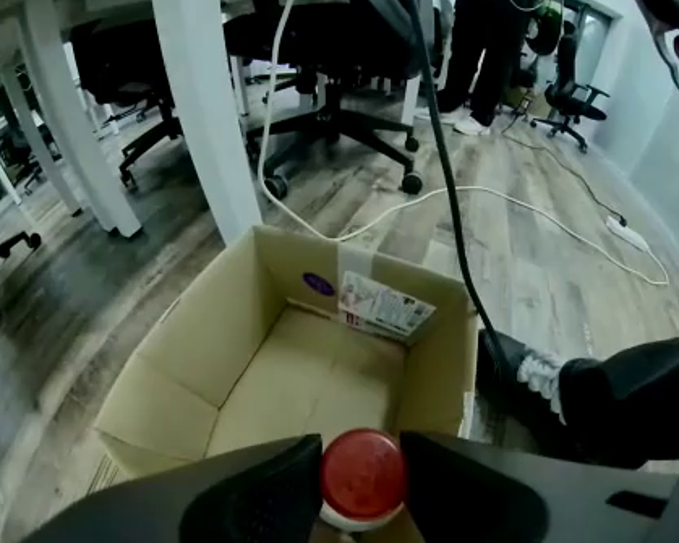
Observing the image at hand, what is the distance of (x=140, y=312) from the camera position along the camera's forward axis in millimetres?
415

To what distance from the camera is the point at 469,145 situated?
111.9 cm

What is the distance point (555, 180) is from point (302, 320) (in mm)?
1347

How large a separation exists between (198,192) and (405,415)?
855mm

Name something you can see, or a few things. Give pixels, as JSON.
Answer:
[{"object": "bottle", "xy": [365, 472]}]

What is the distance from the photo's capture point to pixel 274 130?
2.778ft

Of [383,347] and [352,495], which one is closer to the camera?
[352,495]

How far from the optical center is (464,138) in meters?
1.198

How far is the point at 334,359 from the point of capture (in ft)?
1.092

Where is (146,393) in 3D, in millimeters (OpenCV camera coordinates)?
(-186, 106, 181)

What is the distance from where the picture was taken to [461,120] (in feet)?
4.388

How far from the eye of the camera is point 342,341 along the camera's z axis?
35.2 cm

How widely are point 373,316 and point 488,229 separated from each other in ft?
1.544

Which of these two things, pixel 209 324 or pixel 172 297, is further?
pixel 172 297

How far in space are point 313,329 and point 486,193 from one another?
73.7 cm

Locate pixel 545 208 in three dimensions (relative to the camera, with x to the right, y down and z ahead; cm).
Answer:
(72.2, -25.8, 71.8)

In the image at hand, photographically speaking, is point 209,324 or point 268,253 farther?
point 268,253

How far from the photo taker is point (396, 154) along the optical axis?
2.194 ft
